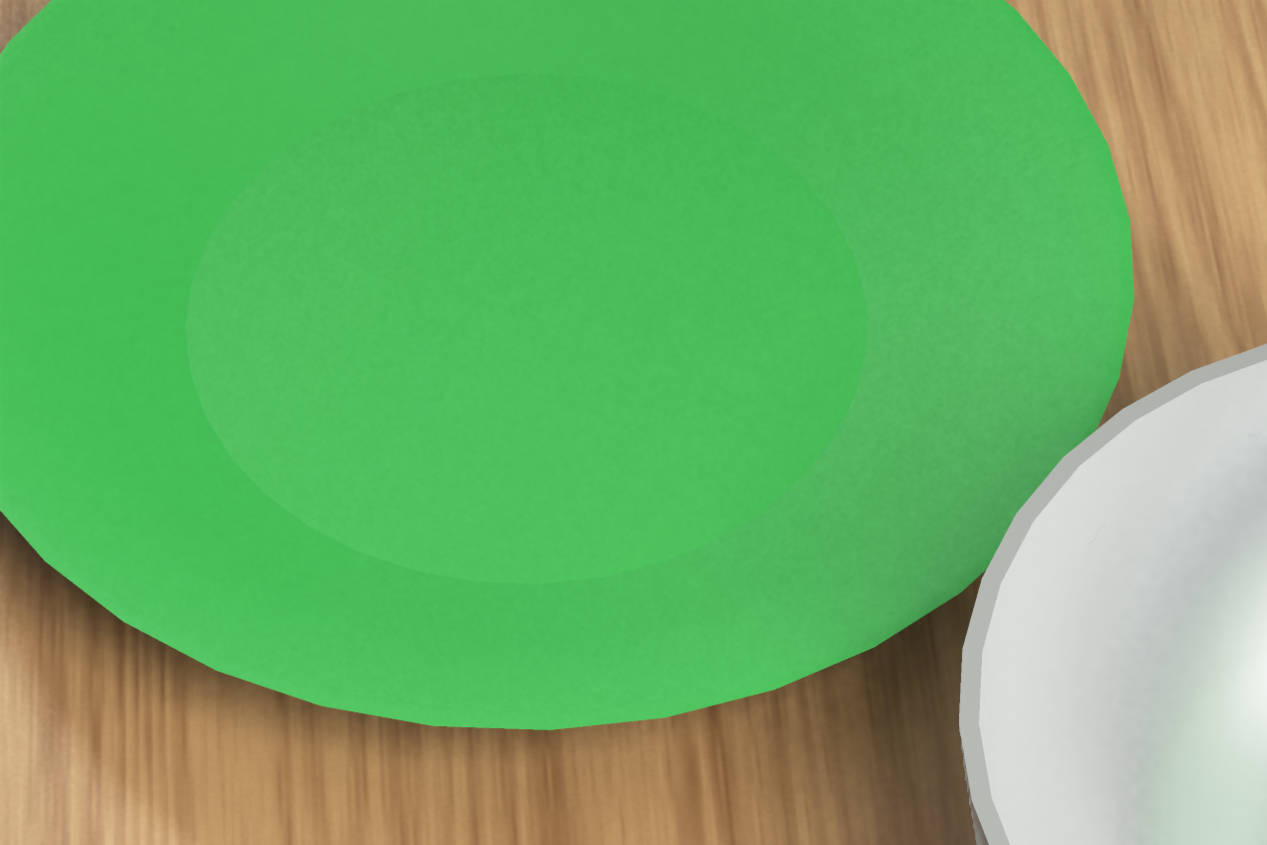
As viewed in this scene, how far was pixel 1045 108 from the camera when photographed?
31.12 inches

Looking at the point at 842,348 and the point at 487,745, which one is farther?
the point at 842,348

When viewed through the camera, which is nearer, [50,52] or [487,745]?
[487,745]

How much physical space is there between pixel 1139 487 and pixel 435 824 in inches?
4.99

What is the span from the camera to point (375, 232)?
794 millimetres

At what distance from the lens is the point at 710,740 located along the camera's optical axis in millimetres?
726

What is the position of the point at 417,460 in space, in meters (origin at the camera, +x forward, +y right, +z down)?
(0.760, -0.037, 0.007)

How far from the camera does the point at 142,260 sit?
785 millimetres

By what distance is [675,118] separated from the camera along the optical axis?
81.3cm

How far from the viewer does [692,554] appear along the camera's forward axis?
0.75m

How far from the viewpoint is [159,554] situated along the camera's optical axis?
0.73 metres

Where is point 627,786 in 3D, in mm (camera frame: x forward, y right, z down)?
(720, -1, 60)

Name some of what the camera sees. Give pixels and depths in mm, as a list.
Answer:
- plate (542, 333): 779 mm

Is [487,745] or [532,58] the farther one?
[532,58]

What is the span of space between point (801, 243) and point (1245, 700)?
12.8 centimetres

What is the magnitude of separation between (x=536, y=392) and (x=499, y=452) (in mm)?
15

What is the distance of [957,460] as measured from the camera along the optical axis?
74.7cm

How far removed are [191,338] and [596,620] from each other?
0.10 metres
